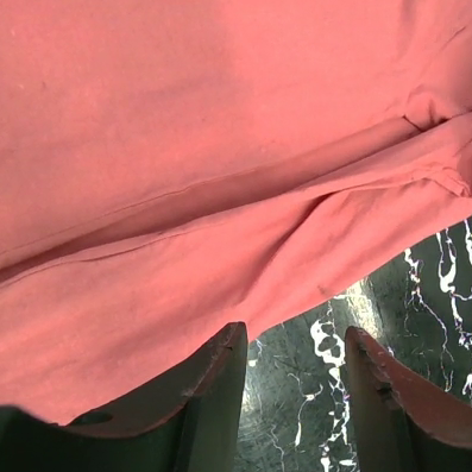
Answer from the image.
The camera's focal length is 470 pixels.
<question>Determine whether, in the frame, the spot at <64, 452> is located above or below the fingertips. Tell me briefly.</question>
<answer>The spot at <64, 452> appears below the fingertips in the frame.</answer>
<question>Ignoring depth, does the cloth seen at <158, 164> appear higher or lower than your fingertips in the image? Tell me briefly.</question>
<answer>In the image, the cloth seen at <158, 164> appears higher than the fingertips.</answer>
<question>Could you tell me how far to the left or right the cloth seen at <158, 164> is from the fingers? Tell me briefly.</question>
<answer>That's 88mm to the left.</answer>
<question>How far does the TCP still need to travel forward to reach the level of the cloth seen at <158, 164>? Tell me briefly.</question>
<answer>That'd be 156mm.</answer>
